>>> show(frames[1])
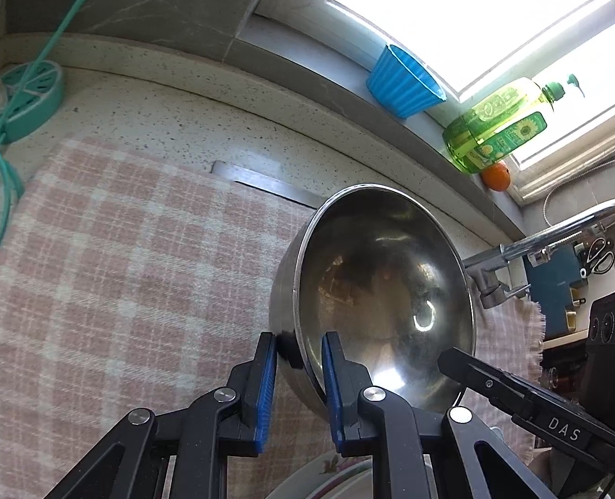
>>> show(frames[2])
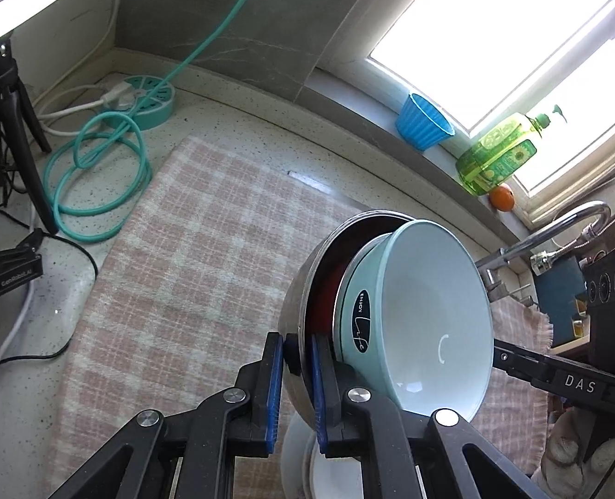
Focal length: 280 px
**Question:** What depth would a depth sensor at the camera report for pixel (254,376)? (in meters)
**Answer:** 0.088

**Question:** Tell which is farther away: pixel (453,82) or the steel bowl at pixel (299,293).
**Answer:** pixel (453,82)

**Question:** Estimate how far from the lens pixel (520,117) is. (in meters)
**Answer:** 0.395

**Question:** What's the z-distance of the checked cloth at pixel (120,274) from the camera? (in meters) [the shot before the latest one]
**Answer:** 0.160

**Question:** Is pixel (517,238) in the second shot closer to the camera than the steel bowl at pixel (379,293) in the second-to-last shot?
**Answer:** no

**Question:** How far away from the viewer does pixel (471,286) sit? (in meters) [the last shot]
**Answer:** 0.158

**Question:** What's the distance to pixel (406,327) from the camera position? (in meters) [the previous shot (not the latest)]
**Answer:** 0.178

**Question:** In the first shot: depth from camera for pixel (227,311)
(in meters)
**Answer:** 0.193

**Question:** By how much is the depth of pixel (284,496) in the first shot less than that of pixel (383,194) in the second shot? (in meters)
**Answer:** 0.369

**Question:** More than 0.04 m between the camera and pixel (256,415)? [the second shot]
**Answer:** yes

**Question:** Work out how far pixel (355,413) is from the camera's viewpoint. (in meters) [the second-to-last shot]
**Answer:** 0.072

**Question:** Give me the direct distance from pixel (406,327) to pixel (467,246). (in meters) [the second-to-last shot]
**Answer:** 0.427

